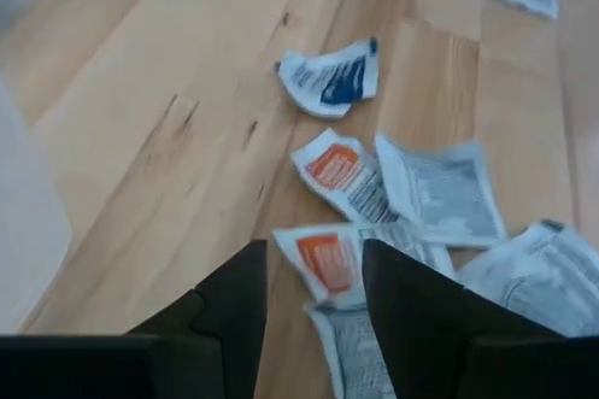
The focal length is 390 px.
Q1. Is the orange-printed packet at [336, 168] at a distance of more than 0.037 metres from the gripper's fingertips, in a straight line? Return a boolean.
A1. true

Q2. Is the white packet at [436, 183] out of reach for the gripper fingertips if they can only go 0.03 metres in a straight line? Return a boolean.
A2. true

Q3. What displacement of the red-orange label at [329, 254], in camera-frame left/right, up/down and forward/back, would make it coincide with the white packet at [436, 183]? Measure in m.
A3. 0.044 metres to the right; 0.025 metres up; 0.017 metres forward

